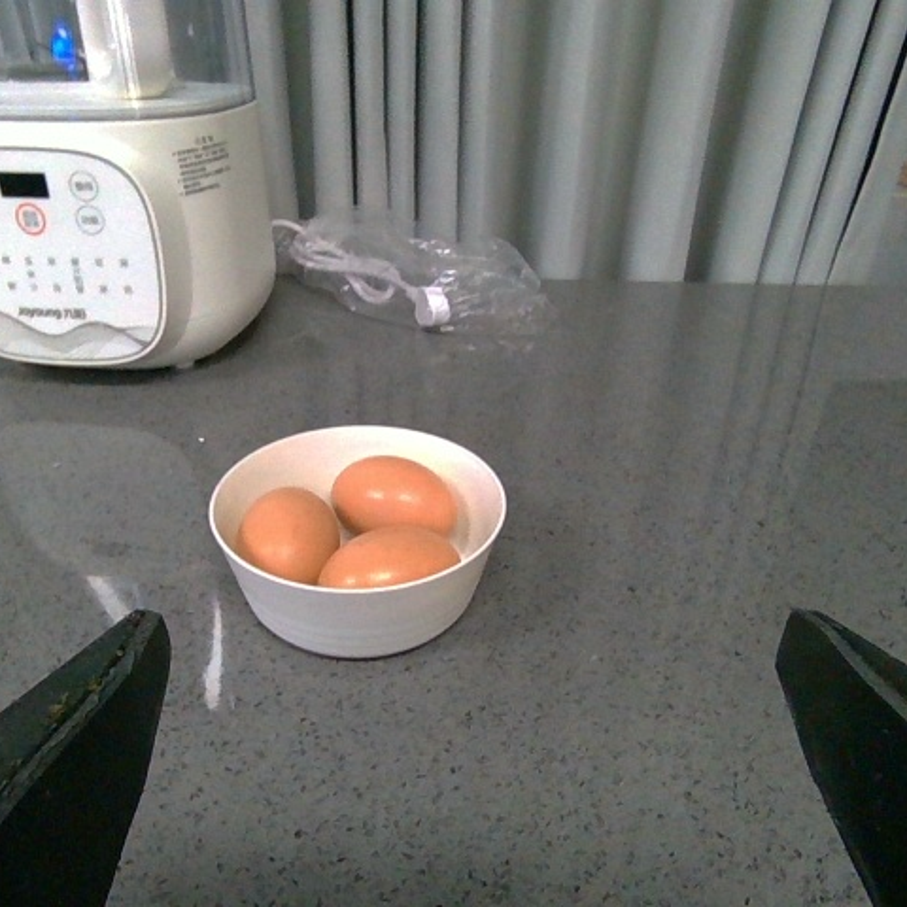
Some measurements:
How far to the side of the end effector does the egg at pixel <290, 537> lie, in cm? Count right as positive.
-5.1
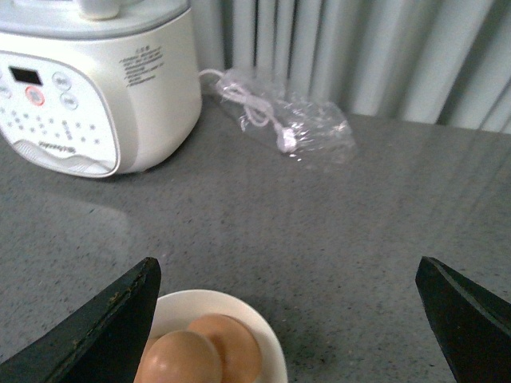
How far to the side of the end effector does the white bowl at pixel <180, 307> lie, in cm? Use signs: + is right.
-6.3
